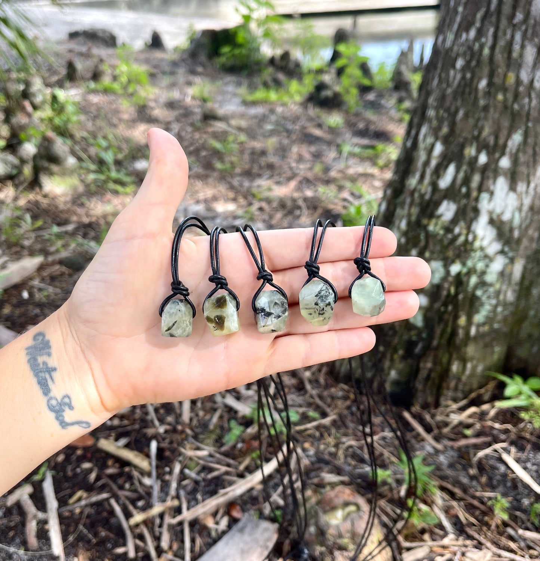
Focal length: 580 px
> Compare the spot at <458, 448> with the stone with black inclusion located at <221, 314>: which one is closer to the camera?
Looks like the stone with black inclusion located at <221, 314>.
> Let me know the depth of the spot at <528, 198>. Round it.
32 centimeters.
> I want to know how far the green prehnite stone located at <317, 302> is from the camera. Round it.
Roughly 28 centimeters.
